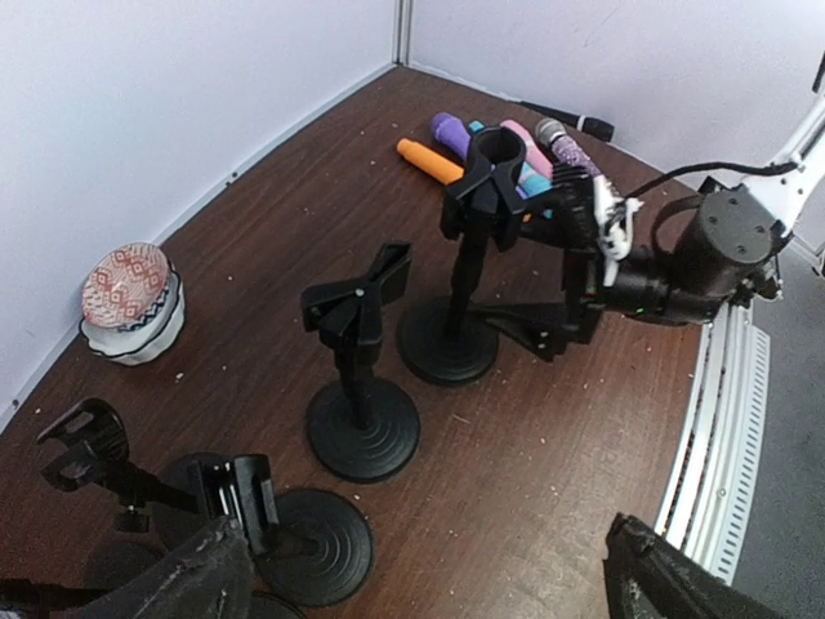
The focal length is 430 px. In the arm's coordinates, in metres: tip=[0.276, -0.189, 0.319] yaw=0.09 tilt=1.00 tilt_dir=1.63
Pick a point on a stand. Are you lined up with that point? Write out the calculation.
Stand: at (445, 348)
Where the gripper would land, going straight down: (410, 566)
Gap right in the picture ≈ 0.032 m
Gap up in the picture ≈ 0.220 m
Picture right, in the arm's axes = (cos(yaw), sin(yaw)) = (cos(0.09), sin(0.09)) = (0.996, 0.090)
Picture up, in the arm's axes = (-sin(yaw), cos(yaw)) = (-0.090, 0.996)
Move = gap right × picture right + gap up × picture up = 0.032 × (0.996, 0.090) + 0.220 × (-0.090, 0.996) = (0.012, 0.222) m
New position = tip + move = (0.276, -0.189) + (0.012, 0.222) = (0.288, 0.033) m
Length of the move = √(0.012² + 0.222²) = 0.222 m
Lined up (within 0.02 m)? 0.222 ≥ 0.02, so no
